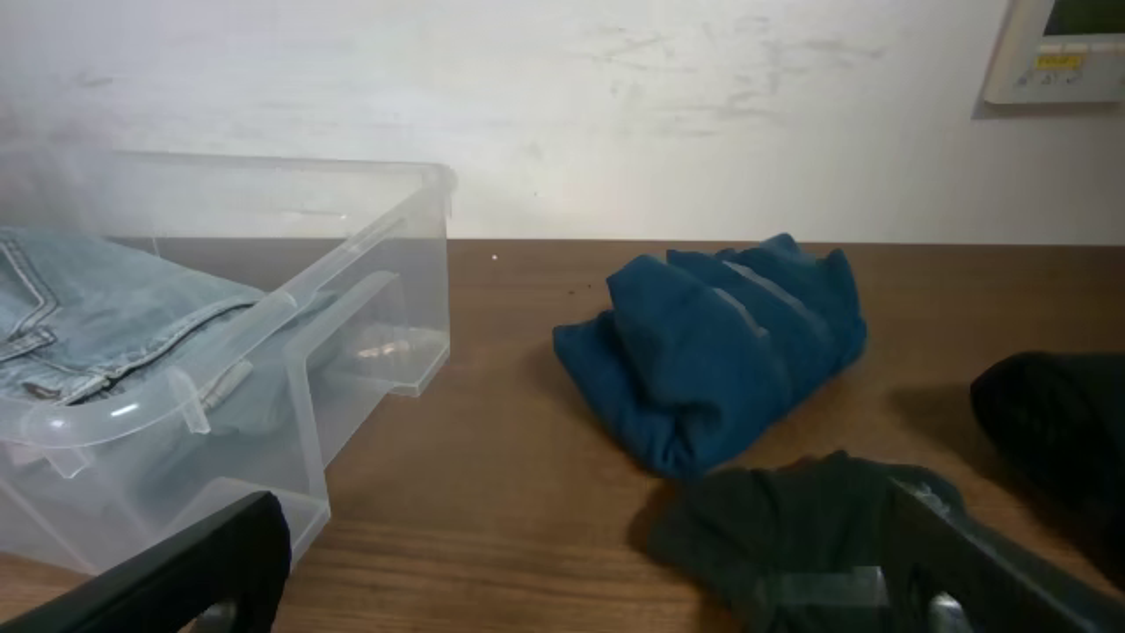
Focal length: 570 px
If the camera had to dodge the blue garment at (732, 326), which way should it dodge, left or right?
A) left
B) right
A
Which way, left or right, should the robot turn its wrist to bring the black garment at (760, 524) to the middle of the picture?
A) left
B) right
B
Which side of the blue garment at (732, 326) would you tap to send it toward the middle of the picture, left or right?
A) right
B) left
A
